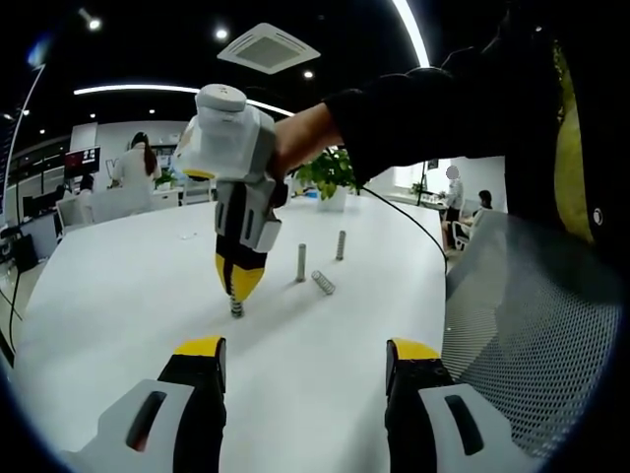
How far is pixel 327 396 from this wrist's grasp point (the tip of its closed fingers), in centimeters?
6.7

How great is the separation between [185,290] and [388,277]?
33.5cm

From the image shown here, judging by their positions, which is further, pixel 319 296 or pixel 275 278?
pixel 275 278

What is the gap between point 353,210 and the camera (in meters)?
1.09

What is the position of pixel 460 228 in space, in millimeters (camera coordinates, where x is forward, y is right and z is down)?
(2630, 2296, -261)

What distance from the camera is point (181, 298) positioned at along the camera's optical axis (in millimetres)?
241

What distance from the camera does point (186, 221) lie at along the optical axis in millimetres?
658

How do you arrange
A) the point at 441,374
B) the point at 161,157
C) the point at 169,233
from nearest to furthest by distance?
1. the point at 441,374
2. the point at 169,233
3. the point at 161,157

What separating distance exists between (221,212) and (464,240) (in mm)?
3452

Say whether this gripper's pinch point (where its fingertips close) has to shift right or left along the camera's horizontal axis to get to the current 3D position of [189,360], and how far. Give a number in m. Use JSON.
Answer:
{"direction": "left", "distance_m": 0.058}

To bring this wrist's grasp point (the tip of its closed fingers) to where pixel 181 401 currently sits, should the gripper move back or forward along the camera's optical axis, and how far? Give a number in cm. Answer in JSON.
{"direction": "back", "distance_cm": 7.2}

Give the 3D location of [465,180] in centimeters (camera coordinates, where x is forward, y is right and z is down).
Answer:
(377.6, 361.9, -151.2)

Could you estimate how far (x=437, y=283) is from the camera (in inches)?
13.10

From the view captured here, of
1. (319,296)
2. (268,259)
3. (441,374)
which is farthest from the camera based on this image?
(268,259)

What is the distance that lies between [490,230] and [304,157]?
0.35 m

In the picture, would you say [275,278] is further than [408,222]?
No

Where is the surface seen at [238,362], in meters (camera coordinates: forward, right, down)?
(0.162, -0.067, 0.108)

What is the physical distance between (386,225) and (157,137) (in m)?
5.82

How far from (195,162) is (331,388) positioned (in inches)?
8.16

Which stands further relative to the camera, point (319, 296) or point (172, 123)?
point (172, 123)

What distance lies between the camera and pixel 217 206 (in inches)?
8.32

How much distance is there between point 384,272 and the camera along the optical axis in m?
0.37

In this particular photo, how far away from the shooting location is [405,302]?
0.911 ft

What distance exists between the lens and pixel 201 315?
0.708ft

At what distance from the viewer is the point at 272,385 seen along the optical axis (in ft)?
0.47

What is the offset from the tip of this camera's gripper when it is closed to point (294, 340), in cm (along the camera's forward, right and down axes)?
(8.4, -2.1, 4.0)

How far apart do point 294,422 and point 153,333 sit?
176mm
